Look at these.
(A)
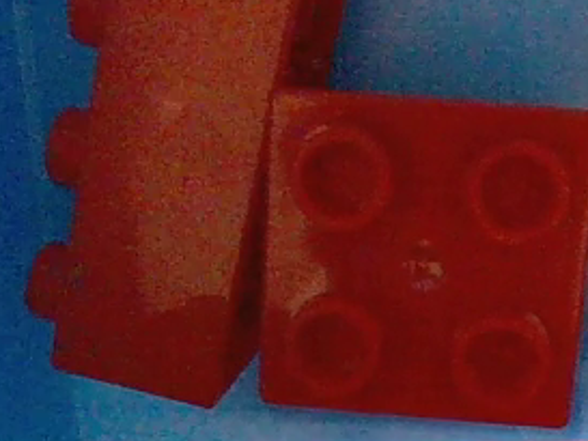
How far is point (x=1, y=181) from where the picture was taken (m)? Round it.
0.12 meters
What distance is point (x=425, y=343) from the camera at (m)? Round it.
0.08 meters
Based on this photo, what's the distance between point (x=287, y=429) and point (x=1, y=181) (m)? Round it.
0.05 meters
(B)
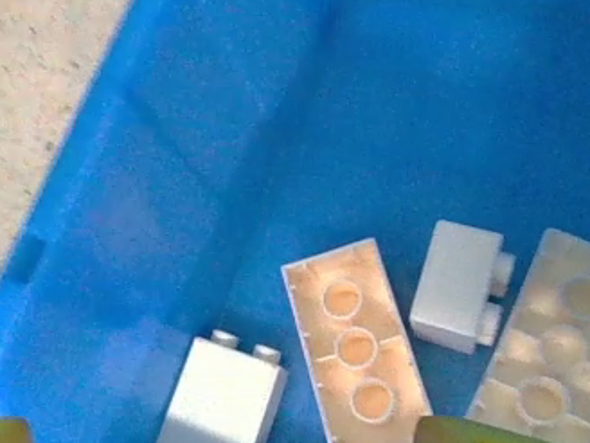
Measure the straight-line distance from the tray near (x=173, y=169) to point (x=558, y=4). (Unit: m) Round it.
0.15 meters
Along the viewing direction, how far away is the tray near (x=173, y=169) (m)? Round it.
0.20 meters
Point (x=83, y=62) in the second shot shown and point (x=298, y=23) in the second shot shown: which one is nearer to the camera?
Point (x=298, y=23) in the second shot shown
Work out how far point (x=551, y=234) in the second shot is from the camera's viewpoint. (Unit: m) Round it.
0.22 meters
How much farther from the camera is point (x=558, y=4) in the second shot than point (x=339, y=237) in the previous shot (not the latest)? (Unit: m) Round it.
0.17 meters
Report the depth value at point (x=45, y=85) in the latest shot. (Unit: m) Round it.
0.32 meters
